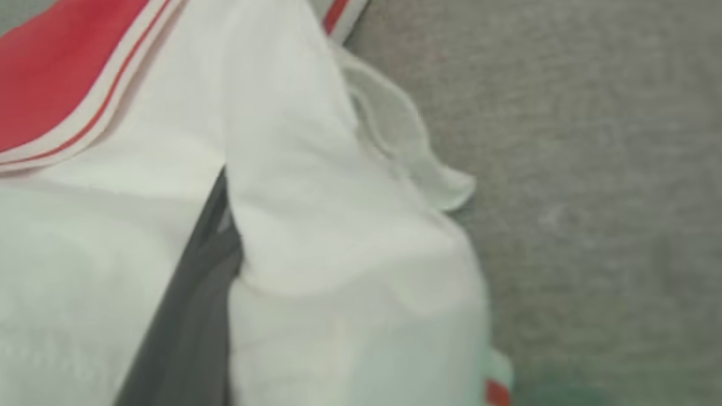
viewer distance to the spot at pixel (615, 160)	89 mm
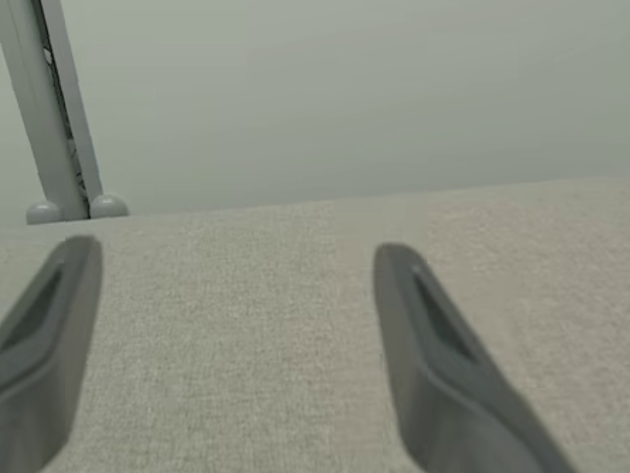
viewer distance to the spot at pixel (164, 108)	677 mm
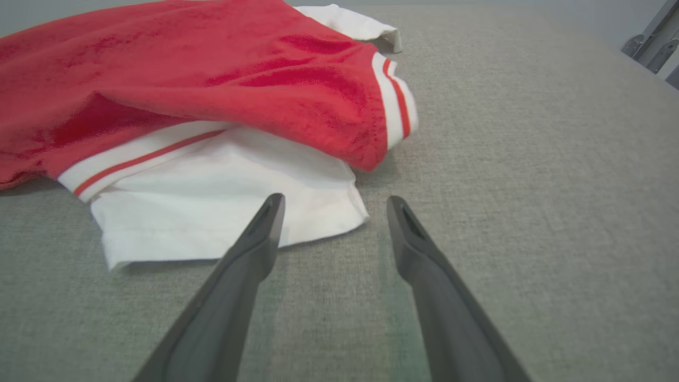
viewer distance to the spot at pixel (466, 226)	120 mm
